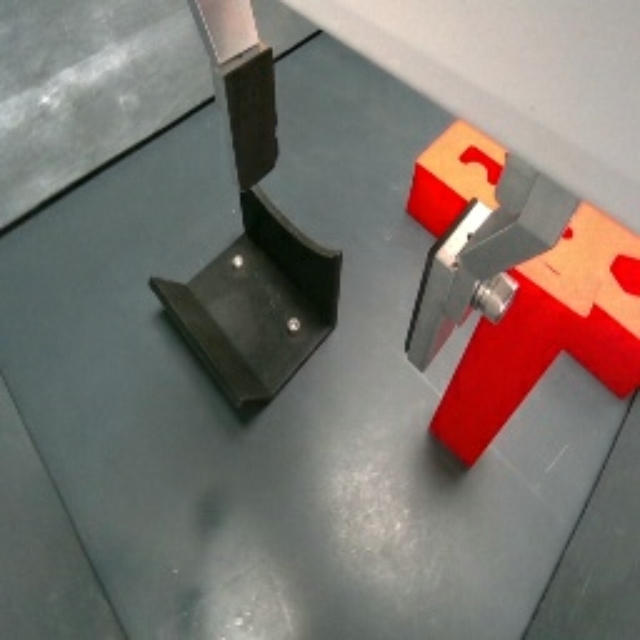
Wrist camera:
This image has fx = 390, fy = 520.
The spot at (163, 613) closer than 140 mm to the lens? no
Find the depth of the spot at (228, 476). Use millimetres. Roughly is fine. about 290 mm
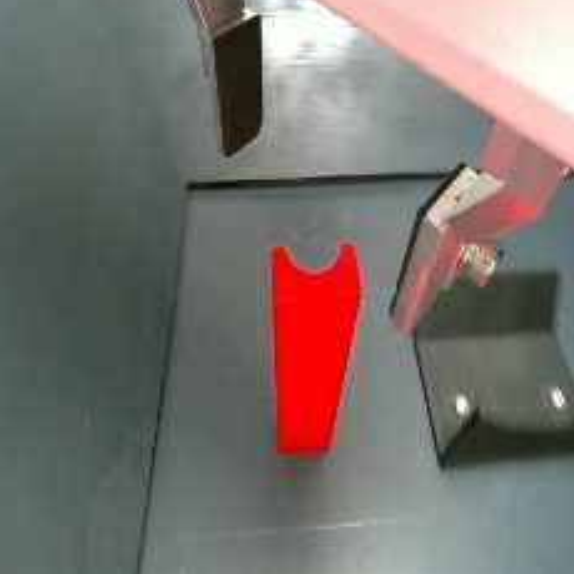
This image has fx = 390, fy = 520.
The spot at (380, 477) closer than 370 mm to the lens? yes
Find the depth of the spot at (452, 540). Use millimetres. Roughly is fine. about 261 mm
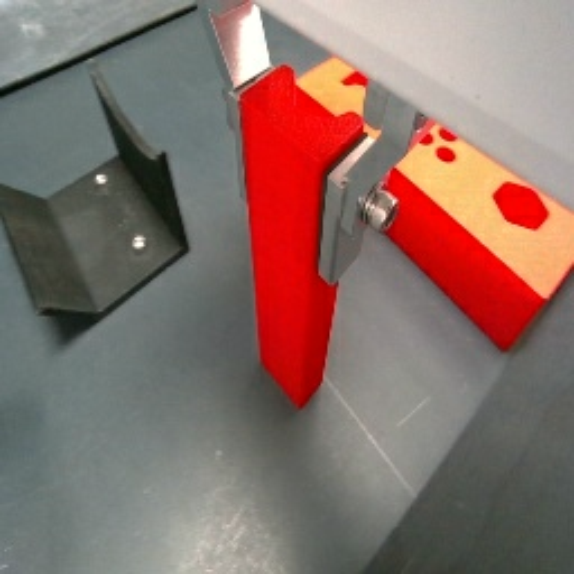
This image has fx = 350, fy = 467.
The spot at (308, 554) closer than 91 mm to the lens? no
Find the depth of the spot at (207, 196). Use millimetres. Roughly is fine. about 317 mm
